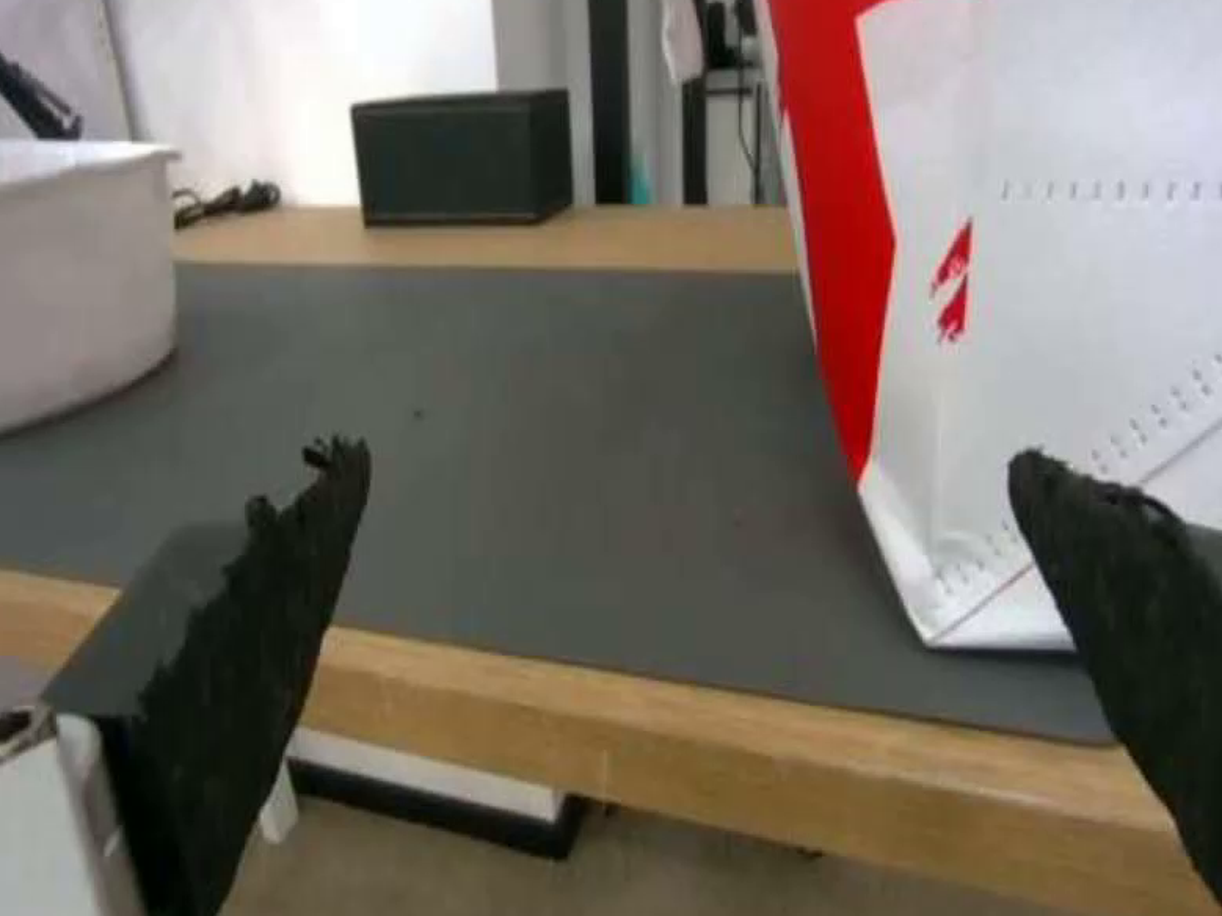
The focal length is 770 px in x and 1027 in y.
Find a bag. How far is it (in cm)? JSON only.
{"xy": [1078, 124], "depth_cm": 19.1}
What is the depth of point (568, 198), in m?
0.870
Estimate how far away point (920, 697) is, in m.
0.231
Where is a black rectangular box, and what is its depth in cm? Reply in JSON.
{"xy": [446, 159], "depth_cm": 78.5}
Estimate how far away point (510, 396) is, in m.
0.435
